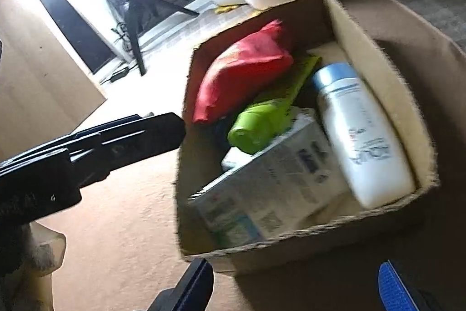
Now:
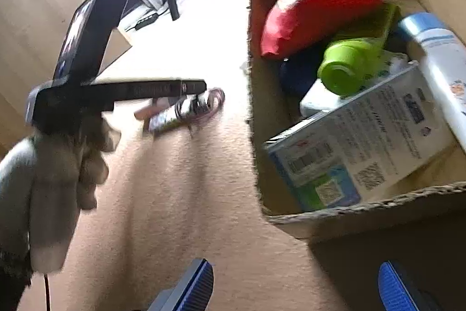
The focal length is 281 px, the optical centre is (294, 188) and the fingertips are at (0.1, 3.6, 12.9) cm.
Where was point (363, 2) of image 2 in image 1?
[273, 66]
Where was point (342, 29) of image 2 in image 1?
[262, 91]
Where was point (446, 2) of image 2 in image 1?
[356, 50]
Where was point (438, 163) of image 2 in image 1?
[337, 204]
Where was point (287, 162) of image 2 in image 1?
[204, 214]
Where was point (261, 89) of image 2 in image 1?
[191, 152]
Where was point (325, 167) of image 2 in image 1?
[232, 216]
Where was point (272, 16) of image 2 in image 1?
[203, 84]
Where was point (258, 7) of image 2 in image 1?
[197, 73]
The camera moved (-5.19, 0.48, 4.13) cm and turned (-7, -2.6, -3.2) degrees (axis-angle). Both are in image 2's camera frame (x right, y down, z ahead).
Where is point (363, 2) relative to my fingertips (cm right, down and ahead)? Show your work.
In image 1: (273, 66)
Lens distortion: too large to triangulate
Depth by eye ~ 16.3 cm
Right of the camera ~ 4.9 cm
Down from the camera ~ -13.2 cm
From the fingertips = (right, down, depth) - fingertips = (4.9, -13.2, 16.3) - (0.1, 3.6, 12.9) = (4.8, -16.8, 3.4) cm
Would closing now pinch that exact spot? no
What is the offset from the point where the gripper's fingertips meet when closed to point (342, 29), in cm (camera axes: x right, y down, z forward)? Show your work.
In image 1: (262, 91)
Lens distortion: too large to triangulate
Depth by eye ~ 19.5 cm
Right of the camera ~ 3.8 cm
Down from the camera ~ -12.6 cm
From the fingertips = (right, down, depth) - fingertips = (3.8, -12.6, 19.5) - (0.1, 3.6, 12.9) = (3.7, -16.2, 6.6) cm
Would closing now pinch that exact spot? no
